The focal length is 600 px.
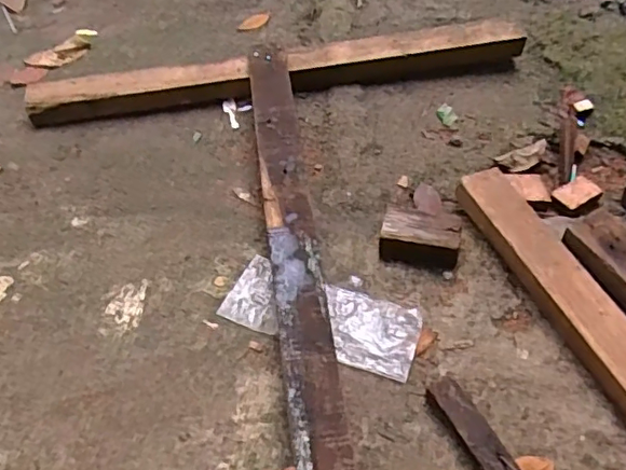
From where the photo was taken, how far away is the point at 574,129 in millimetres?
900

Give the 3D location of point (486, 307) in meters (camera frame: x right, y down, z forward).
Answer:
(0.204, 0.086, 0.712)

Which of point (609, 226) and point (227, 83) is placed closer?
point (609, 226)

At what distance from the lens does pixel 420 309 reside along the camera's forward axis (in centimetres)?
71.1

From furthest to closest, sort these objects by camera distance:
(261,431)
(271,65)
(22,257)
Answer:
(271,65)
(22,257)
(261,431)

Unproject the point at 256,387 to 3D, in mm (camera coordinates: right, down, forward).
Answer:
(-63, 169, 669)

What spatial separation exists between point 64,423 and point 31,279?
21.5 cm

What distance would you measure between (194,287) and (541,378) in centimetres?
41.9

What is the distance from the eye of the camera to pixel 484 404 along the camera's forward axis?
0.641 m

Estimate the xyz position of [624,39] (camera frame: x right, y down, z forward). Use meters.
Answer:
(0.522, -0.328, 1.012)

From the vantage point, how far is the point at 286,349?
2.114ft

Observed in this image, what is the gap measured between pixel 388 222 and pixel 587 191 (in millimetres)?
292

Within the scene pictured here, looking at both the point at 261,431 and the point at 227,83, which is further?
the point at 227,83

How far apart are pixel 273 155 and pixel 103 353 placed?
331mm

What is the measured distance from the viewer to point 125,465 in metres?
0.626

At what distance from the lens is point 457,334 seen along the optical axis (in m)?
0.691

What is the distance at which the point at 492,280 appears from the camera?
2.410ft

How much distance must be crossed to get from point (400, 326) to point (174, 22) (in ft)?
2.537

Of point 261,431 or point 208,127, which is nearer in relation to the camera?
point 261,431

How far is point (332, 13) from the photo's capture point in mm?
1115

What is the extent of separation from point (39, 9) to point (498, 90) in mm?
927

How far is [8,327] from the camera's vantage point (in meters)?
0.741

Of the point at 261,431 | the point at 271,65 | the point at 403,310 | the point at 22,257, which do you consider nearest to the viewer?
the point at 261,431
